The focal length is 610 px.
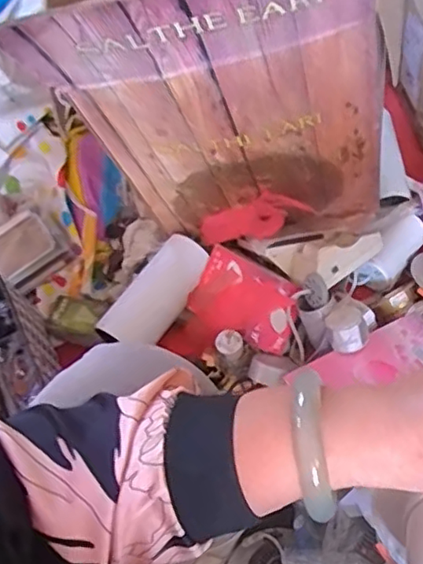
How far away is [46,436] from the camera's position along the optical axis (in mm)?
318

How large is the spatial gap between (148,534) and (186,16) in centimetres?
40.6

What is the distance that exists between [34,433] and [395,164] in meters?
0.730

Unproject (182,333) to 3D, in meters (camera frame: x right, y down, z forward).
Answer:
(-0.038, 0.080, 0.909)

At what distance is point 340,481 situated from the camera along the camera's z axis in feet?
0.890

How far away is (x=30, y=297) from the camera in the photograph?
977 mm

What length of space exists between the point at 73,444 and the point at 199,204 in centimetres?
56.1

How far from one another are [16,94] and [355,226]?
1.836 feet

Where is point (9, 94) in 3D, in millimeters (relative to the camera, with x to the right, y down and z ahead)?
(-297, -273, 1059)

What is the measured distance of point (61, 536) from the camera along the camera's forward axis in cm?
29.1

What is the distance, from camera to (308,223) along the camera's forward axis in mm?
887

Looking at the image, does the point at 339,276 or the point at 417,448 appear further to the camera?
the point at 339,276

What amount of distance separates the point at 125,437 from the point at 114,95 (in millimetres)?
416

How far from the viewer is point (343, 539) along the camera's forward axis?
684 millimetres

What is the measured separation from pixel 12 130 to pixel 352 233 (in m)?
0.555

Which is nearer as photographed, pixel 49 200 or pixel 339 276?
pixel 339 276

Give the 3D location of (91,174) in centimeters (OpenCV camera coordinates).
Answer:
(-17.1, -15.2, 100.0)

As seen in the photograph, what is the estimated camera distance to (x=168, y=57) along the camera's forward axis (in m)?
0.576

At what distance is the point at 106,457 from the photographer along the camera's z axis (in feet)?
0.971

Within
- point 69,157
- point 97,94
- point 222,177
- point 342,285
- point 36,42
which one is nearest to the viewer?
point 36,42

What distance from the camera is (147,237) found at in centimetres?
97.7

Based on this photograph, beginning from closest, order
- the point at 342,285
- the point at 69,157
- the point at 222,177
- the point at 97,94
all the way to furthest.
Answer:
1. the point at 97,94
2. the point at 222,177
3. the point at 342,285
4. the point at 69,157

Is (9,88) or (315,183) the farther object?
(9,88)
